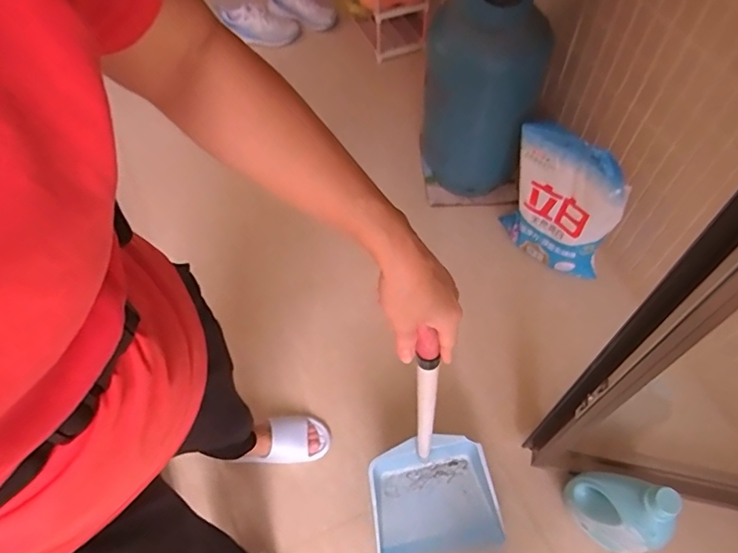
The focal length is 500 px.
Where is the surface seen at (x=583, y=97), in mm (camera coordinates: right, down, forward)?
(570, -473, 1287)

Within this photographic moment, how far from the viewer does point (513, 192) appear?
152.1 centimetres

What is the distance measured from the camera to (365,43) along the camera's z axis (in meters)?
2.08

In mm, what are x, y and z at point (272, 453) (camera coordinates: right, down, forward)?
(-214, 404, 1140)

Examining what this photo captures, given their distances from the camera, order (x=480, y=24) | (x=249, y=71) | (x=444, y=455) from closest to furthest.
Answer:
(x=249, y=71) < (x=444, y=455) < (x=480, y=24)

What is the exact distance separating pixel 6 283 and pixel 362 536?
105.0cm

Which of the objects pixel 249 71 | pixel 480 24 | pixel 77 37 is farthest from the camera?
pixel 480 24

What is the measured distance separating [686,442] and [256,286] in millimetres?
1097

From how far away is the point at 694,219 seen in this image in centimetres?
116.9

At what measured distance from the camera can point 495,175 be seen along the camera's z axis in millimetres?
1413

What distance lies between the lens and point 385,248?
1.319 ft

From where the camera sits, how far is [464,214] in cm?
166.3

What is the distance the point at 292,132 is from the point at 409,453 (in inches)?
30.23

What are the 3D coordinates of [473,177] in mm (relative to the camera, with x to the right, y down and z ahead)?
(314, -290, 1461)

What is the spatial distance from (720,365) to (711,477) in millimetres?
255

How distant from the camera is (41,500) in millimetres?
327

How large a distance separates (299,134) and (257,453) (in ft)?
3.03

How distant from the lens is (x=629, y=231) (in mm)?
1407

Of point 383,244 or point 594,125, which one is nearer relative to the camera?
point 383,244

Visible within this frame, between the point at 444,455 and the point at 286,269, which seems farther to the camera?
the point at 286,269

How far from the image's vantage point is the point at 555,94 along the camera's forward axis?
1355 mm

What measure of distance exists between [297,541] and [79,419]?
0.89 m
